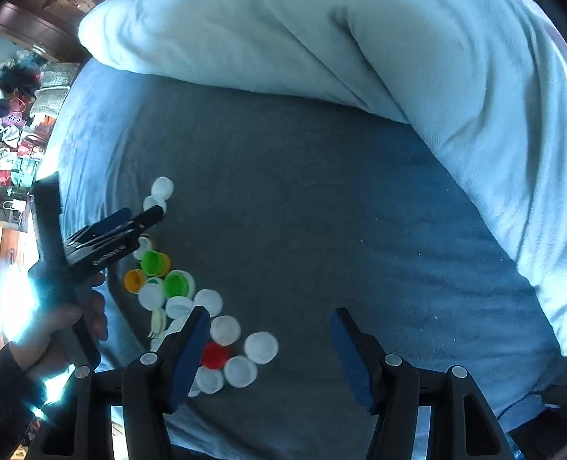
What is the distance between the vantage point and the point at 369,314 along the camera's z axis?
0.618 ft

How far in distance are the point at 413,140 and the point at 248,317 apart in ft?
0.791

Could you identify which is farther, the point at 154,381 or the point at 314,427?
the point at 314,427

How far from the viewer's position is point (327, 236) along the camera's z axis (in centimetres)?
21.4

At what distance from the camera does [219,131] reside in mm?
277

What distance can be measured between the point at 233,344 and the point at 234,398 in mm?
64

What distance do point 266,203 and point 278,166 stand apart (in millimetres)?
41

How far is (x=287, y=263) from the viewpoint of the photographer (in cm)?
22.0

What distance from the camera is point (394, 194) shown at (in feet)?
0.663

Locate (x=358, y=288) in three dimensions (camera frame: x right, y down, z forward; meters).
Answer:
(0.066, 0.050, 0.196)

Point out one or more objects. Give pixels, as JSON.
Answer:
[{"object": "pale folded blanket", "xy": [351, 47]}]

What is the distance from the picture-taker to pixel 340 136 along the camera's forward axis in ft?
0.750

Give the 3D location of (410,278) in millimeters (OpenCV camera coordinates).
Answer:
(111, 40, 184)

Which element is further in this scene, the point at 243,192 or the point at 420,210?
the point at 243,192

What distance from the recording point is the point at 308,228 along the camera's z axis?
0.220 m

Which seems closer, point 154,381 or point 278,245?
point 154,381

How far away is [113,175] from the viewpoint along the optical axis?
0.332 metres

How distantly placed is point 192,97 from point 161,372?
1.200ft
